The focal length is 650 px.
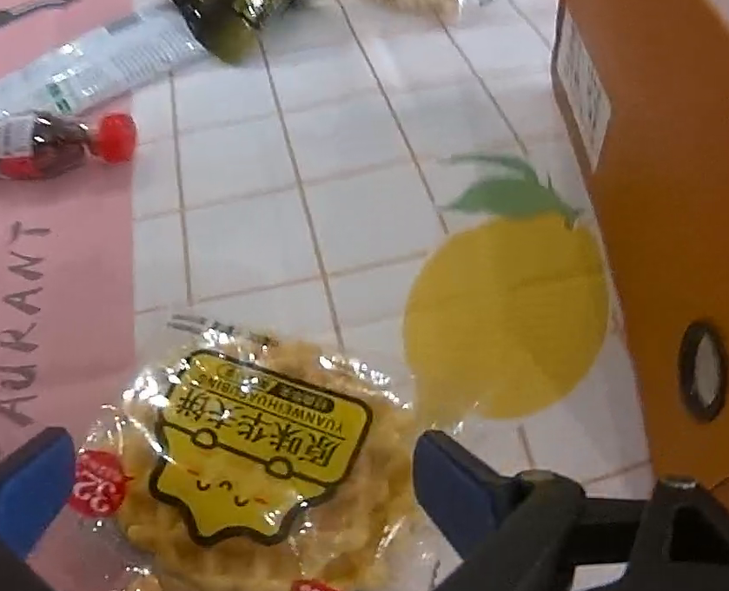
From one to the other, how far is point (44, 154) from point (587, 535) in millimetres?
266

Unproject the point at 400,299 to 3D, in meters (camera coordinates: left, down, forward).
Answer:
(-0.013, 0.002, 0.233)

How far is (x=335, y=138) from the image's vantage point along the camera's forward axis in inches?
11.14

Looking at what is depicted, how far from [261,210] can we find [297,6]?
15.9 centimetres

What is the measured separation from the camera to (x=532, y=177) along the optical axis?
0.879 feet

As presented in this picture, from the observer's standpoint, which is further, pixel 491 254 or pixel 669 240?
pixel 491 254

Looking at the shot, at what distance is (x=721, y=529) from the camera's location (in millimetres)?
76

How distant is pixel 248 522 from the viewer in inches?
5.17

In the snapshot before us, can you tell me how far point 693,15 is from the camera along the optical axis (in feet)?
0.491

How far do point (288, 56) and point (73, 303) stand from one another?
17.1 cm

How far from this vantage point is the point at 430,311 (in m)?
0.231

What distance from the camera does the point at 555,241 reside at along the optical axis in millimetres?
248

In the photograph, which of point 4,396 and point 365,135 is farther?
point 365,135

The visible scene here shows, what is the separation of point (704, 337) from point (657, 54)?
85 millimetres

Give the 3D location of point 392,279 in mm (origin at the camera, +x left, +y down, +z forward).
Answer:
(-10, -6, 239)

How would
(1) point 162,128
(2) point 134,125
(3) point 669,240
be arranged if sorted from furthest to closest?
(1) point 162,128 → (2) point 134,125 → (3) point 669,240

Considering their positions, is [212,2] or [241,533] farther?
[212,2]

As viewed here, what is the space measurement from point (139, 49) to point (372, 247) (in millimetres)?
180

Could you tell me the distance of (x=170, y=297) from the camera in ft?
0.772

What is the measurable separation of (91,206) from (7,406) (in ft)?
0.324

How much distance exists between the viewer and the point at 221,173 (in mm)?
272

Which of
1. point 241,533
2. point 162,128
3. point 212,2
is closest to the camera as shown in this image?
point 241,533

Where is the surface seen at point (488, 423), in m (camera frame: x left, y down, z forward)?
(-0.041, 0.041, 0.206)
